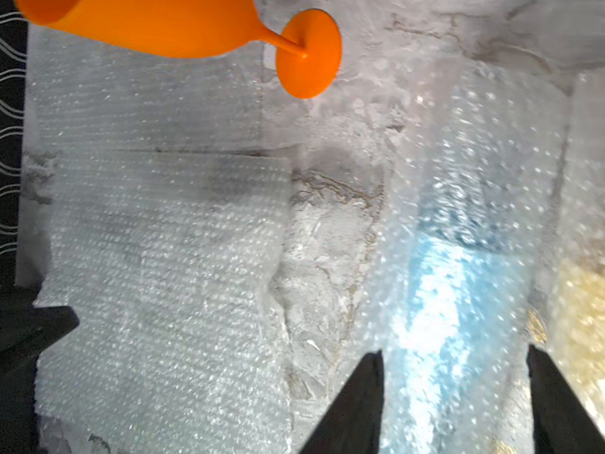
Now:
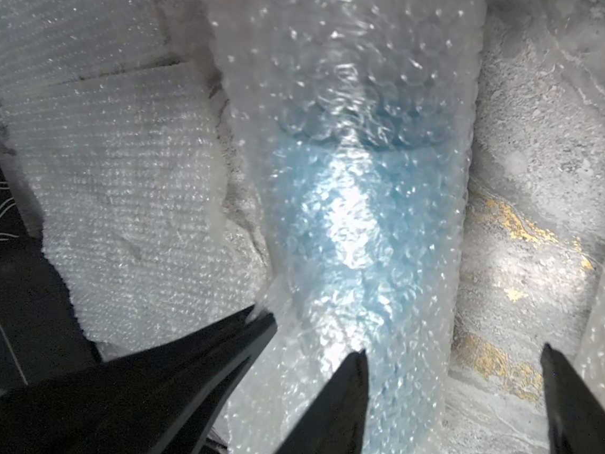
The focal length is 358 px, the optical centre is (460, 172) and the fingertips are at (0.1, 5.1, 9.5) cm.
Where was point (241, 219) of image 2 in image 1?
[279, 296]
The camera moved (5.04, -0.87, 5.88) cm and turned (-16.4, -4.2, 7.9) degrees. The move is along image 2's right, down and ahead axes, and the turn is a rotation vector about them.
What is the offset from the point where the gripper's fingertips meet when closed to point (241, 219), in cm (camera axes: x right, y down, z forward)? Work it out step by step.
Match in image 1: (279, 296)
Lens distortion: small
Corrected for the turn = (279, 296) rotated by (16.4, 4.2, -7.9) degrees = (331, 207)
Shift in x = 331 − 241 = 90 px
Pixels from centre = 331 − 460 = -129 px
Depth = (focal length × move right − pixels from centre × move ahead) / shift = (358 × 5.04 − (-129) × 5.88) / 90 = (1804.32 − (-758.52)) / 90 = 2562.84 / 90 = 28.5 cm
Right of the camera ≈ -17.4 cm
Down from the camera ≈ 3.5 cm
Offset = (right, down, depth) − fingertips = (-17.4, 3.5, 28.5) − (0.1, 5.1, 9.5) = (-17.5, -1.6, 19.0) cm
Between the fingers? no
